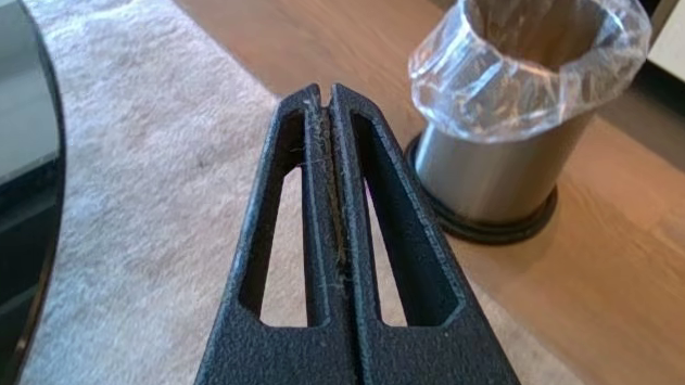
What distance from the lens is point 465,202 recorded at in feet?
3.35

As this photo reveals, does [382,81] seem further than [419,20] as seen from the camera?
No

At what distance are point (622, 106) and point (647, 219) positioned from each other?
0.811 feet

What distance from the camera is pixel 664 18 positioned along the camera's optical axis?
1133 mm

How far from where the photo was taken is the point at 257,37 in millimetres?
1289

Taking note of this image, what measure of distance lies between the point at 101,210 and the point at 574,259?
2.192ft

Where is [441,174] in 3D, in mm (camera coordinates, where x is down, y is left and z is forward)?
(-26, -133, 1018)

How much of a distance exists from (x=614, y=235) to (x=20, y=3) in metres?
0.87

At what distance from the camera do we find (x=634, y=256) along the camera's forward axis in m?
1.07

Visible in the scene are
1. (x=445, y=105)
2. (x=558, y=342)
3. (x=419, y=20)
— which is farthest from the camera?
(x=419, y=20)

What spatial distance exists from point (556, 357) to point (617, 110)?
0.52 m

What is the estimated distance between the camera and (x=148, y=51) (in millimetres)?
1210

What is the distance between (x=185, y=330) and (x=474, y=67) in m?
0.47

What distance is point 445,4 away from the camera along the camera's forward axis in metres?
1.44

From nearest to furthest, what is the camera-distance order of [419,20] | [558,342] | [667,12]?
[558,342] < [667,12] < [419,20]

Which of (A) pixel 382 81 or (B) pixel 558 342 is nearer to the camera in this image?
(B) pixel 558 342

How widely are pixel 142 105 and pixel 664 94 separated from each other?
0.90 m

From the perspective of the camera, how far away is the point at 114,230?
3.162ft

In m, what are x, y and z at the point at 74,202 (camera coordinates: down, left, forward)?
(0.015, 0.382, 0.982)

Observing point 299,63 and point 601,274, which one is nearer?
point 601,274

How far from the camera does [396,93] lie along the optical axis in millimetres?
1238

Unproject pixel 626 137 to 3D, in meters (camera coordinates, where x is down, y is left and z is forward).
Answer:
(-0.092, -0.461, 1.225)

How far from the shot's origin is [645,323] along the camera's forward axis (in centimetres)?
99.8
